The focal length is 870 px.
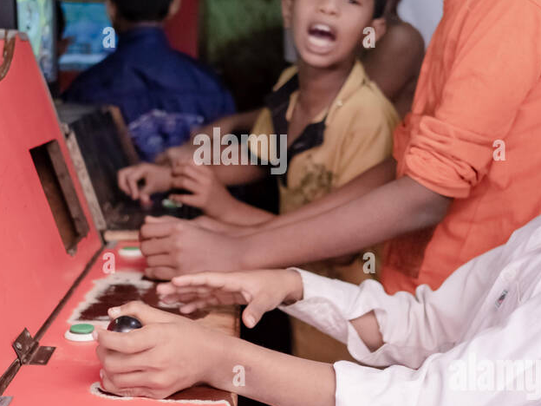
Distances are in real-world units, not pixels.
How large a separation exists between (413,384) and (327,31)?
1.20 metres

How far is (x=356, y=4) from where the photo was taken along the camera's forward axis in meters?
2.01

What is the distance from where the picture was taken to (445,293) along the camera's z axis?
4.16 ft

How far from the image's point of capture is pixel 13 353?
103 centimetres

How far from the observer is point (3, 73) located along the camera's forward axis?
1.44 m

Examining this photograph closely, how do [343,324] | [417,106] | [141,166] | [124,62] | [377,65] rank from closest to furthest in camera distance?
[343,324], [417,106], [141,166], [377,65], [124,62]

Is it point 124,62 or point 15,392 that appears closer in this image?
point 15,392

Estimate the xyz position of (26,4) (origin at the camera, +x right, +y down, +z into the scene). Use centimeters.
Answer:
(-59, -48, 208)

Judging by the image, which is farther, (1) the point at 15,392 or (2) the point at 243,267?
(2) the point at 243,267

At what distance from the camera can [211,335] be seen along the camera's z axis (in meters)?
0.99

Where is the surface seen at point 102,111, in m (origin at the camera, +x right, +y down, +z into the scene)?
(-0.43, -0.23, 2.21)

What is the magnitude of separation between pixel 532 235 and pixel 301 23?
3.32 feet

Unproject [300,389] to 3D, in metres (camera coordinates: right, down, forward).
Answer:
(0.03, 0.21, 0.98)

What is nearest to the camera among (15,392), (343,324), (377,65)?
(15,392)

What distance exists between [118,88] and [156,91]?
0.12m

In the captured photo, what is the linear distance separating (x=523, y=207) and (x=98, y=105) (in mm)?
1358

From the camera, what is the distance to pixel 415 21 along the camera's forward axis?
3.33 m

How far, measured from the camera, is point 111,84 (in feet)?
9.27

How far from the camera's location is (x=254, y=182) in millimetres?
2326

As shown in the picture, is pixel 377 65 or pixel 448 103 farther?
pixel 377 65

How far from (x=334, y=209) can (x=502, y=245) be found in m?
0.27

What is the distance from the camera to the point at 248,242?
1.40m

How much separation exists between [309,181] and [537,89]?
2.36 feet
